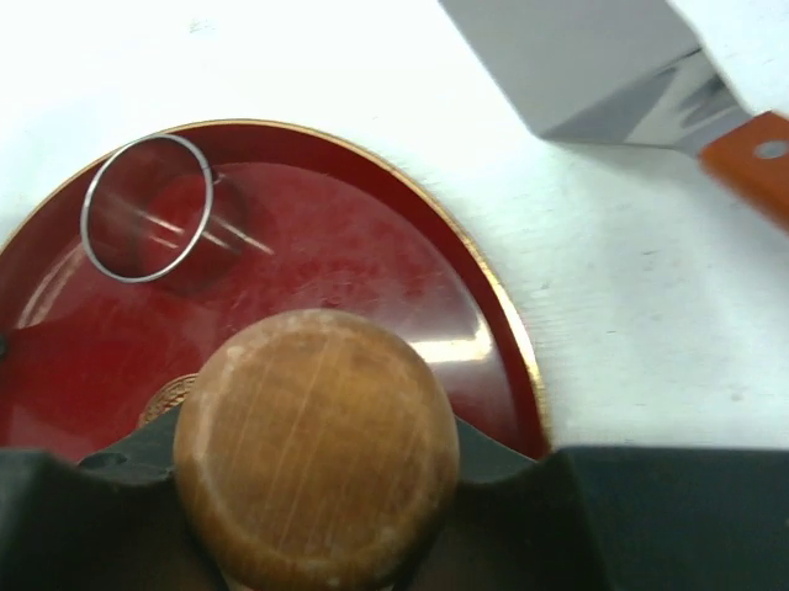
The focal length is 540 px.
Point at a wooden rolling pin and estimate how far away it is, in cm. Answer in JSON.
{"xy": [318, 437], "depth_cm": 7.0}
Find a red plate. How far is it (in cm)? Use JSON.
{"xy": [365, 253], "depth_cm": 23.8}
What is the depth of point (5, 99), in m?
0.345
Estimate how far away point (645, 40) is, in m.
0.216
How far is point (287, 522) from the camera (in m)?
0.066
